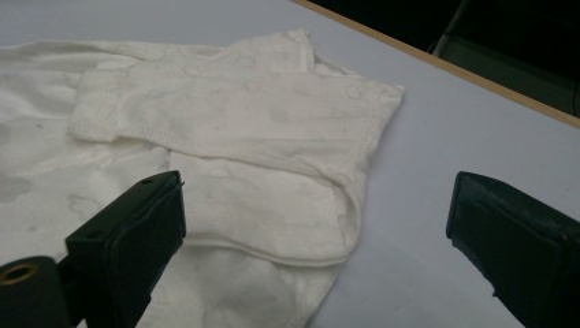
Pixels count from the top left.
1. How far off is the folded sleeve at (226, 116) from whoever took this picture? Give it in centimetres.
20.3 cm
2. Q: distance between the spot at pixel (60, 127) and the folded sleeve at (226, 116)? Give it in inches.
3.7 in
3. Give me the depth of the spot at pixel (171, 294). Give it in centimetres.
12.0 cm
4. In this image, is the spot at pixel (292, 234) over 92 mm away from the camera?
yep
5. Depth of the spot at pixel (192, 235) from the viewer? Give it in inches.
5.4 in
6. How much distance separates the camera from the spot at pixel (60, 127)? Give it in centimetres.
16.8 cm
